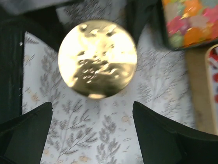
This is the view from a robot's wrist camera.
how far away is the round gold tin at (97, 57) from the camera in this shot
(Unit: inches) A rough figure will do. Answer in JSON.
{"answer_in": 6}

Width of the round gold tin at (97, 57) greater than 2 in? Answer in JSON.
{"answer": true}

